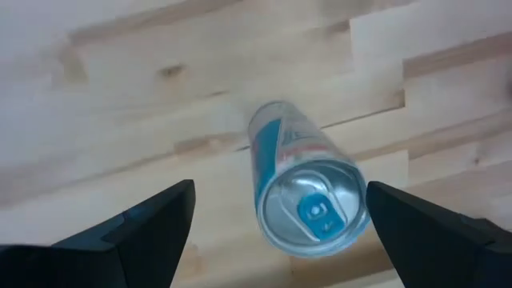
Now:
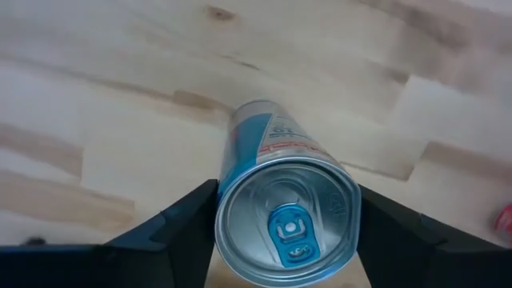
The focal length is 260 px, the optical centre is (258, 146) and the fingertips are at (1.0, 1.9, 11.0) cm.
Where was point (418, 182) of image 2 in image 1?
[415, 100]
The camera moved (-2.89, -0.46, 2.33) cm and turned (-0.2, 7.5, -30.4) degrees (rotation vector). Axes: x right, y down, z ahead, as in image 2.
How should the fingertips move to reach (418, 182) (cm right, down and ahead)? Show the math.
Same point in image 1: (415, 100)
Lens distortion: small
Corrected for the turn = (415, 100) rotated by (0.2, -7.5, 30.4) degrees = (375, 174)
Disparity in x = 375 − 418 = -43 px
Pixels from centre = 375 − 258 = 117 px
Depth = (focal length × move right − pixels from centre × move ahead) / disparity = (260 × (-2.89) − 117 × 2.33) / (-43) = (-751.4 − 272.61) / (-43) = -1024.01 / (-43) = 23.8 cm
Right of the camera = (x − centre x) × depth / focal length = (418 − 258) × 23.8 / 260 = 14.6 cm
Down from the camera = (y − centre y) × depth / focal length = (182 − 146) × 23.8 / 260 = 3.3 cm
From the fingertips = (right, down, depth) − fingertips = (14.6, 3.3, 23.8) − (1.0, 1.9, 11.0) = (13.6, 1.4, 12.8) cm
Is that point where the fingertips would close? no
